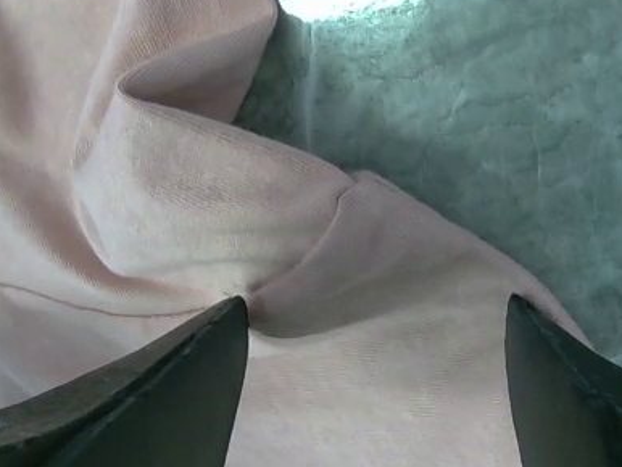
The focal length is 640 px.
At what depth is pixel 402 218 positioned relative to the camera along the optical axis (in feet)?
0.46

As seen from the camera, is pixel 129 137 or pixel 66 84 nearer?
pixel 129 137

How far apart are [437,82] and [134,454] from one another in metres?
0.09

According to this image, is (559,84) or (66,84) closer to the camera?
(559,84)

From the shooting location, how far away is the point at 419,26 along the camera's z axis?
0.407 feet

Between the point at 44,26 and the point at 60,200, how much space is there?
0.158 feet

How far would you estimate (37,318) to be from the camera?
21.5cm

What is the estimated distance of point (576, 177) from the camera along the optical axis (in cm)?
12.4

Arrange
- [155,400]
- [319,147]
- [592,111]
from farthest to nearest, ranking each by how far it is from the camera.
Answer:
1. [319,147]
2. [592,111]
3. [155,400]

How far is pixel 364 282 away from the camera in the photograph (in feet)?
0.49

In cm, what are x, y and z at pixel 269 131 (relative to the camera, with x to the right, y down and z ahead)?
(-0.9, -2.4, 15.1)

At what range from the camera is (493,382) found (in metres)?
0.16

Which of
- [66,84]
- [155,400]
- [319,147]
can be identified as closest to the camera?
[155,400]

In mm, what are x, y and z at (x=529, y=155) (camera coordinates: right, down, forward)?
(45, -16, 126)

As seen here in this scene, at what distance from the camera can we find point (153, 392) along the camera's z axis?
0.10m

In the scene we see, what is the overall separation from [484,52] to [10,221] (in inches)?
5.66

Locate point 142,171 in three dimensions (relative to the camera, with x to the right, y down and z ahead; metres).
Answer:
(-0.038, -0.014, 0.150)

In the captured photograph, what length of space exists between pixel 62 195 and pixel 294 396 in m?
0.09

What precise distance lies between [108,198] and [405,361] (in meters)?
0.08

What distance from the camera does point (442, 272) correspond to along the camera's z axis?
0.469 ft

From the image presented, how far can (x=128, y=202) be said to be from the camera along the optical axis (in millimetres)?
157

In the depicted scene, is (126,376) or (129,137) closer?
(126,376)

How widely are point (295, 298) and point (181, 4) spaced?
0.07 metres
